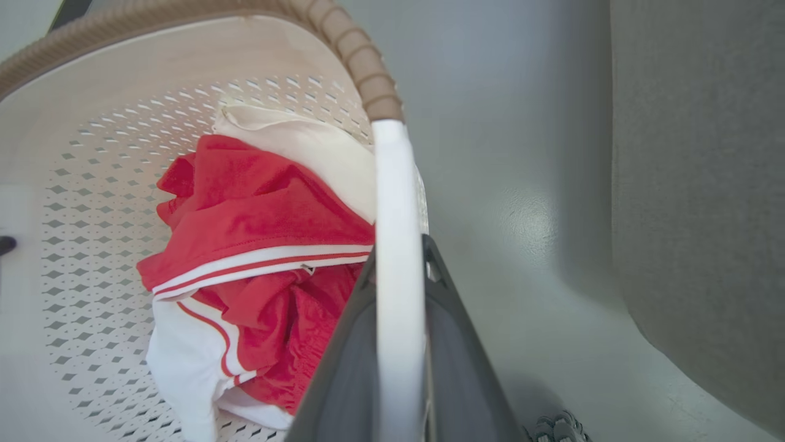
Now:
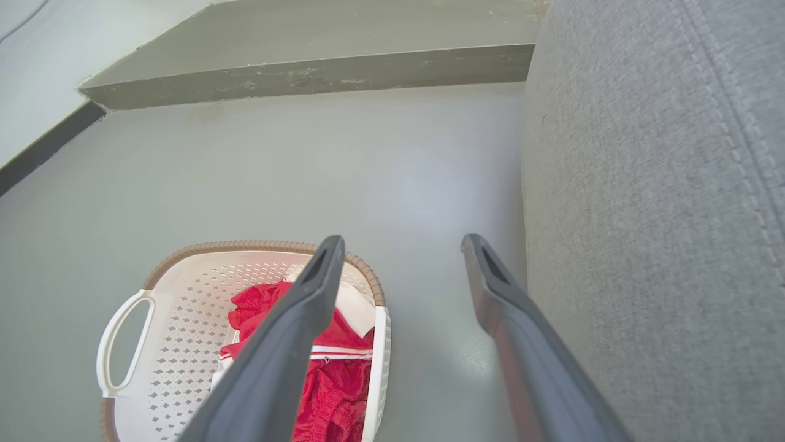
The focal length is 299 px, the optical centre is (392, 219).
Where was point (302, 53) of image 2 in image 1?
out of view
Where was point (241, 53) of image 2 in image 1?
out of view
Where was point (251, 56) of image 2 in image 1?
out of view
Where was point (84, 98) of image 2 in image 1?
out of view
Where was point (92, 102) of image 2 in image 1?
out of view
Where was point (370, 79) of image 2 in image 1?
out of view
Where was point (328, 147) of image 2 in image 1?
out of view
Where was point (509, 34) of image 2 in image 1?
out of view
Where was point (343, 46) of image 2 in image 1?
out of view
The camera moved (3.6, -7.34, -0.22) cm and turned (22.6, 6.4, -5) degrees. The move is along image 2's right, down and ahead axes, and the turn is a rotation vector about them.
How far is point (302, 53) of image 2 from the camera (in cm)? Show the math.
Same point in image 1: out of view, so can't triangulate
Depth ≈ 55.3 cm
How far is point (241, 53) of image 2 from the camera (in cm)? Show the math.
Same point in image 1: out of view, so can't triangulate
Depth ≈ 59.1 cm
